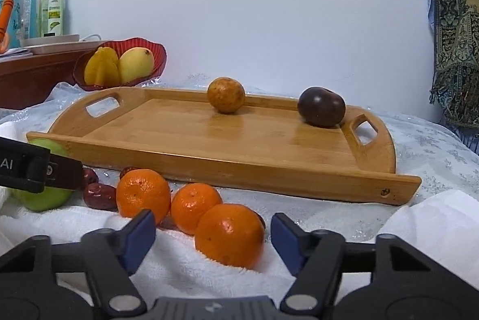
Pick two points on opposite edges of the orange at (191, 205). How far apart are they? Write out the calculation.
Real span ≈ 3.5 cm
Endpoints: (175, 224), (209, 185)
Span in pixels = √((209 - 175)² + (224 - 185)²) = 52 px
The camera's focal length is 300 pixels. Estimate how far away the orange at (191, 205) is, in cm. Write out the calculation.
Depth = focal length · real span / span in pixels = 300 · 3.5 / 52 = 20.2 cm
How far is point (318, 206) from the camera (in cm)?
22.1
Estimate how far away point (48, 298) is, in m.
0.053
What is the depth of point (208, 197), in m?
0.197
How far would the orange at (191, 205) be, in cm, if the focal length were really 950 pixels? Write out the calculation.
Depth = focal length · real span / span in pixels = 950 · 3.5 / 52 = 63.9 cm
